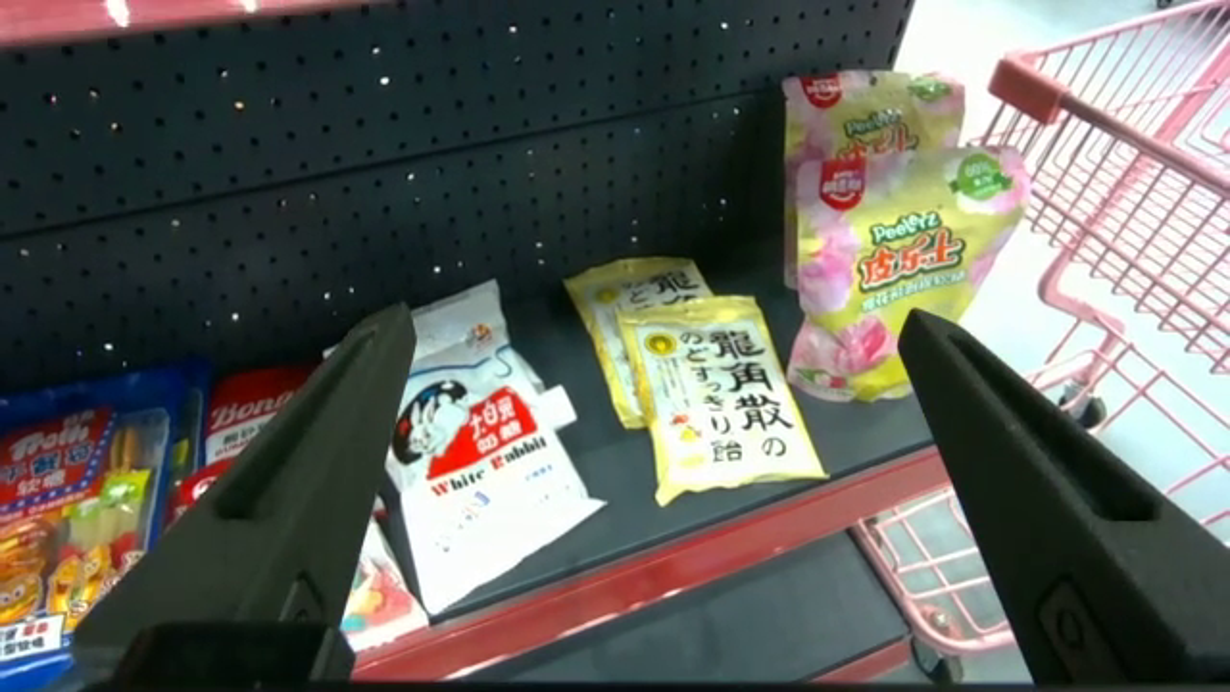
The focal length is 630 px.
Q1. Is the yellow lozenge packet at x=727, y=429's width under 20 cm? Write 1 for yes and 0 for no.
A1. 1

